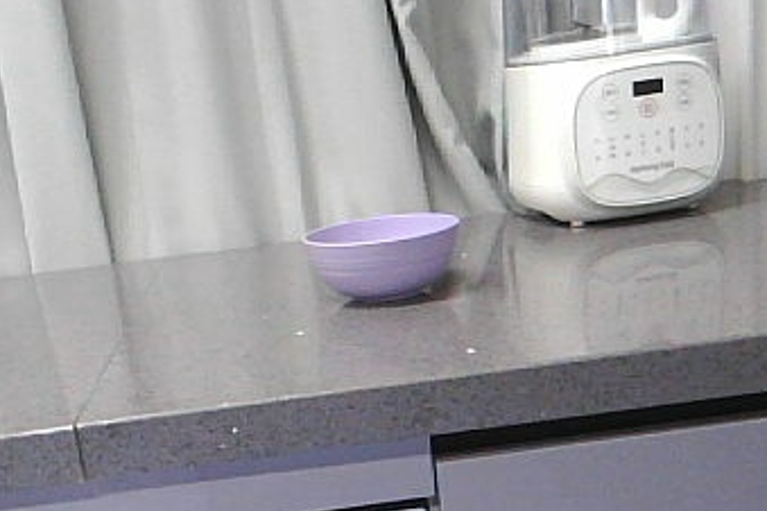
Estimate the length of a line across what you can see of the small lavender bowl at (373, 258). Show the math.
Real size ≈ 11.3 cm
Edges: (312, 263), (450, 252)
Size in the image = √((450 − 312)² + (263 − 252)²) = 138 px
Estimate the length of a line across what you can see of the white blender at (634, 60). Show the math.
Real size ≈ 20.7 cm
Edges: (508, 64), (716, 59)
Size in the image = √((716 − 508)² + (64 − 59)²) = 208 px
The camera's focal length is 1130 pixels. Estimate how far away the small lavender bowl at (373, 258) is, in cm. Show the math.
Depth = focal length × real size ÷ size in the image = 1130 × 11.3 ÷ 138 = 92.5 cm
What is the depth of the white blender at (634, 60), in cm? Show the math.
Depth = focal length × real size ÷ size in the image = 1130 × 20.7 ÷ 208 = 112.5 cm
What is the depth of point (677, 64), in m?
1.104
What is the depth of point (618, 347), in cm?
74.3
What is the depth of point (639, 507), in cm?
77.2
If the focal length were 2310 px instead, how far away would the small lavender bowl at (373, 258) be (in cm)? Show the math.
Depth = focal length × real size ÷ size in the image = 2310 × 11.3 ÷ 138 = 189.2 cm
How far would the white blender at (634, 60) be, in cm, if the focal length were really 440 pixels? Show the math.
Depth = focal length × real size ÷ size in the image = 440 × 20.7 ÷ 208 = 43.8 cm
